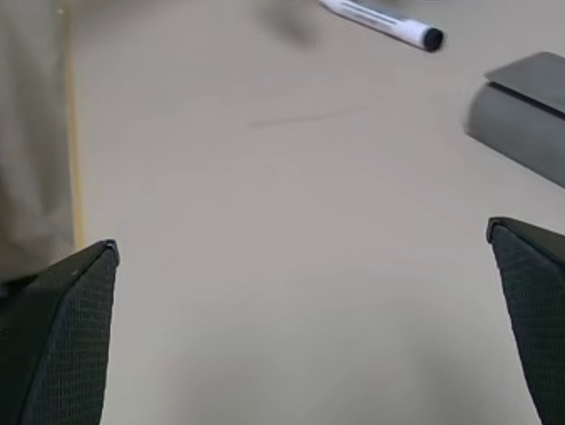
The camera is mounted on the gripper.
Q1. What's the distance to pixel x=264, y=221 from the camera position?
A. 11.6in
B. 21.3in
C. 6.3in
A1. A

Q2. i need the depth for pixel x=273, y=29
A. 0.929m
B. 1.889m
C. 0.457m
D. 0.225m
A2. C

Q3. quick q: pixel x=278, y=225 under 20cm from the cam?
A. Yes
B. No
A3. B

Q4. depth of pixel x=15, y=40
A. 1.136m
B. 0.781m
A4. A

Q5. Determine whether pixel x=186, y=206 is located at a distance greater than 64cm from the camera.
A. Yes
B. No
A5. B

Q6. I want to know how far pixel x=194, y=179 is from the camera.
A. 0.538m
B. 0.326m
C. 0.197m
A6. B

